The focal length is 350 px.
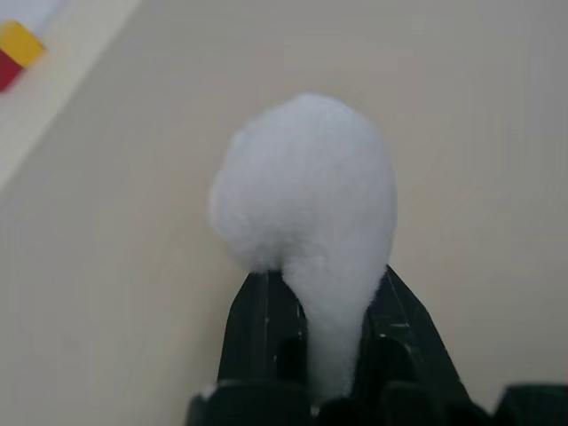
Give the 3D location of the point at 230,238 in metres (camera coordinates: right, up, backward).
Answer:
(-0.011, -0.005, -0.072)

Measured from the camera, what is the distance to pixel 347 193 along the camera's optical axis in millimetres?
63

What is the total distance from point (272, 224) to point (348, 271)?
0.016 meters

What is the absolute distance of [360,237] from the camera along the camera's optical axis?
0.063 meters

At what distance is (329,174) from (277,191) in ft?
0.033

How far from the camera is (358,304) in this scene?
0.208ft

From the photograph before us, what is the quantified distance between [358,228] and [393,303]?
0.051 feet

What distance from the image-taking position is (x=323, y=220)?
63 millimetres

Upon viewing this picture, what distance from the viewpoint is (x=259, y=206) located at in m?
0.067

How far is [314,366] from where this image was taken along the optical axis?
0.066 metres

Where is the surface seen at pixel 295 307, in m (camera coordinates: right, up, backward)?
(0.002, -0.016, -0.061)

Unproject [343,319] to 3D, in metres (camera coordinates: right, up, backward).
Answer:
(0.011, -0.019, -0.063)

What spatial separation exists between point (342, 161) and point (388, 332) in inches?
1.24

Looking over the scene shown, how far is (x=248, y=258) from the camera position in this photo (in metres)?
0.071

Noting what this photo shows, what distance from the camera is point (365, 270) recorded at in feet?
0.209

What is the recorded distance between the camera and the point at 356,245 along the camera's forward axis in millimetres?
63

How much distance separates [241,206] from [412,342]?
0.040m
